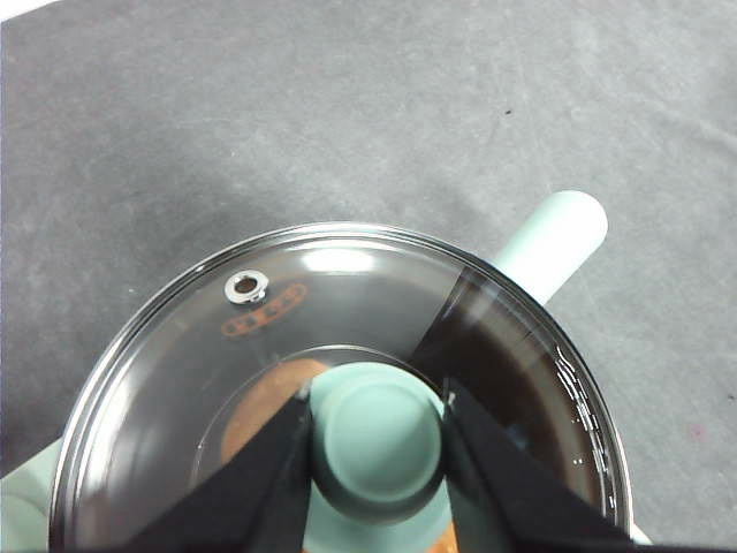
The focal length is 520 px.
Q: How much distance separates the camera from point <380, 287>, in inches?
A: Its depth is about 7.0 inches.
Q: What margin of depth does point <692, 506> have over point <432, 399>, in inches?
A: My estimate is 7.3 inches.
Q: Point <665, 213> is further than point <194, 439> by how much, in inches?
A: About 9.2 inches further away.
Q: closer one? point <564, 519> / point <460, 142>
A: Point <564, 519>, it seems.
